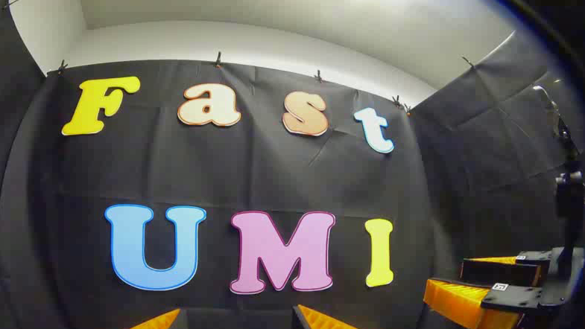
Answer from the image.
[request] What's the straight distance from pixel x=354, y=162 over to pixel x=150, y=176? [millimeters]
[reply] Pixel x=354, y=162 and pixel x=150, y=176 are 852 millimeters apart.
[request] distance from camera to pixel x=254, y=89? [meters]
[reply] In this image, the depth of pixel x=254, y=89 is roughly 1.093 meters.
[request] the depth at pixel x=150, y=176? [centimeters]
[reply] From the viewpoint of this photo, pixel x=150, y=176 is 71.5 centimeters away.
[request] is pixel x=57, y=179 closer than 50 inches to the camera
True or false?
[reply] true
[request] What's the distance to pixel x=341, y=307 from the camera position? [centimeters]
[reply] Pixel x=341, y=307 lies at roughly 73.9 centimeters from the camera.
